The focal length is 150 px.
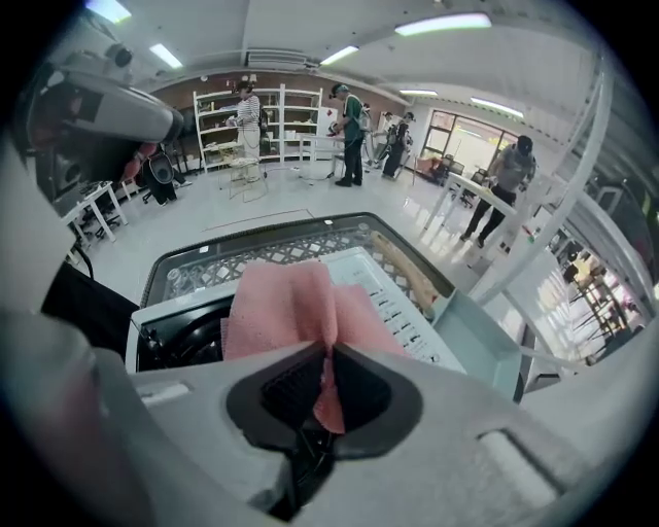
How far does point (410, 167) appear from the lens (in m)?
4.052

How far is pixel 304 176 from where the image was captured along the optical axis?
2.644 m

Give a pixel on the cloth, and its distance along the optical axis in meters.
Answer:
(284, 304), 0.124 meters

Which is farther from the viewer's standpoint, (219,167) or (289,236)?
(219,167)

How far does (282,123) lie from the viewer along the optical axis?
9.393 ft

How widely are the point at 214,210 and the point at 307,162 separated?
2571mm

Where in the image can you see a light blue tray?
(482,335)

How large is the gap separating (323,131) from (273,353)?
16.091 ft

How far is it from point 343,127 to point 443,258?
91.60 inches

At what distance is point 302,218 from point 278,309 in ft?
5.397

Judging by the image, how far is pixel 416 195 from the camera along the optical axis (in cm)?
279.4

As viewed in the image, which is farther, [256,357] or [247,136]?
[247,136]

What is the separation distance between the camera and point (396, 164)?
306.9 cm

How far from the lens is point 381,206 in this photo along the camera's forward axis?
2.132 metres

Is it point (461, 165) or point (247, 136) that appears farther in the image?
point (461, 165)

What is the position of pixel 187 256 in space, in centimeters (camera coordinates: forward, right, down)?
(27.8, -32.5, -1.7)

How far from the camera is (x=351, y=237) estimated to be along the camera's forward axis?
40.0cm

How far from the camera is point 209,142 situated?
2.481m

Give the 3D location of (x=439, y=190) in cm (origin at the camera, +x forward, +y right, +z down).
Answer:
(339.8, 286.1, -194.3)
